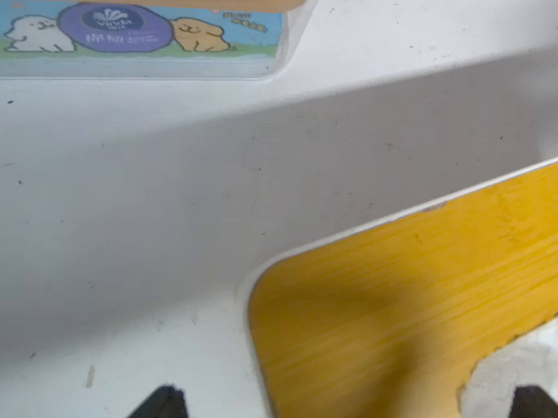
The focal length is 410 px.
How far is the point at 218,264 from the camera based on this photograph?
0.205 metres

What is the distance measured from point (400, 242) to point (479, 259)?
27 mm

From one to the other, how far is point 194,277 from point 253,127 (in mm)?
73

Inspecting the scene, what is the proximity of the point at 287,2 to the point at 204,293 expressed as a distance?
0.124m

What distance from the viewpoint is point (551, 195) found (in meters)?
0.129

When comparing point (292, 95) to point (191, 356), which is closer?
point (191, 356)

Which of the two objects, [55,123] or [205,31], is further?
[55,123]

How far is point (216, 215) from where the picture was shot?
8.17 inches

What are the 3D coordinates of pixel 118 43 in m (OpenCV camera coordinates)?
(-0.066, -0.066, 0.184)

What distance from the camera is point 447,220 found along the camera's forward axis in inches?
4.80

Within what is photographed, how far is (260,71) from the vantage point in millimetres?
219

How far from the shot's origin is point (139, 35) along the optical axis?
0.588 ft

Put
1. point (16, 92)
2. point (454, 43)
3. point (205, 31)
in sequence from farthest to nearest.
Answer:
point (454, 43) > point (16, 92) > point (205, 31)

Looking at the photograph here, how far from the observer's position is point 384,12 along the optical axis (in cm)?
23.6

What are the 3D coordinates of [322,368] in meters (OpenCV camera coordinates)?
(0.012, 0.038, 0.111)

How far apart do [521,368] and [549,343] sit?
0.044 ft

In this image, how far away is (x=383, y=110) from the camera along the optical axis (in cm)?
22.7

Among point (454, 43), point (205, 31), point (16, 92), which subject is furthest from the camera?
point (454, 43)

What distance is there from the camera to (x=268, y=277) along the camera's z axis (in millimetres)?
113

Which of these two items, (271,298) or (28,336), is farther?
(28,336)

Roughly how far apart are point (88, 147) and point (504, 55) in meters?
0.245

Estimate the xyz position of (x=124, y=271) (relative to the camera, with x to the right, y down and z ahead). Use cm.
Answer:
(-6.4, 2.4, 19.9)

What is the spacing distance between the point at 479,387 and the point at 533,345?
0.90 inches
